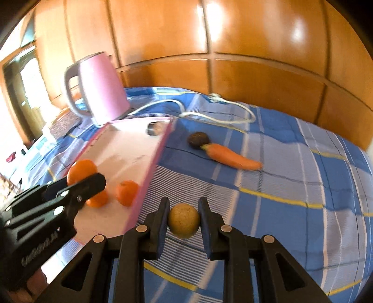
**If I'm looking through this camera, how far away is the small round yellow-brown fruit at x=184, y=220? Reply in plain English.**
The small round yellow-brown fruit at x=184, y=220 sits 0.095 m from the camera.

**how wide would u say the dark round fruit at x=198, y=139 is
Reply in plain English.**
The width across the dark round fruit at x=198, y=139 works out to 0.042 m.

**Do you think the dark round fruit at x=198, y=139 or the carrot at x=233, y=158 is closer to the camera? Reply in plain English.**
Looking at the dark round fruit at x=198, y=139 and the carrot at x=233, y=158, what sits nearer the lens is the carrot.

